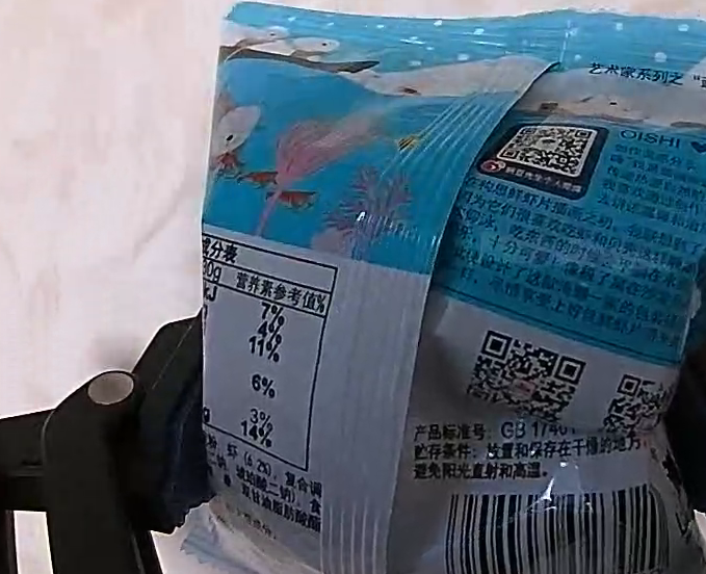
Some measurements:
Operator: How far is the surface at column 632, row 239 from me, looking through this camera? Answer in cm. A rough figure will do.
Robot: 7 cm
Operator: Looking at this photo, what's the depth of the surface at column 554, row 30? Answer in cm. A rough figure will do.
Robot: 9 cm
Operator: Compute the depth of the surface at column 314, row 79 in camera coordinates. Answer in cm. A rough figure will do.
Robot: 9 cm
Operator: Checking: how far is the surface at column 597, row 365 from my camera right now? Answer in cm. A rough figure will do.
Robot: 8 cm
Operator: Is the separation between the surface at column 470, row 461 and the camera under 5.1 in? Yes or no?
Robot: yes
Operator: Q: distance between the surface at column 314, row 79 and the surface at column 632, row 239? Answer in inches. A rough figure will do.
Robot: 2 in
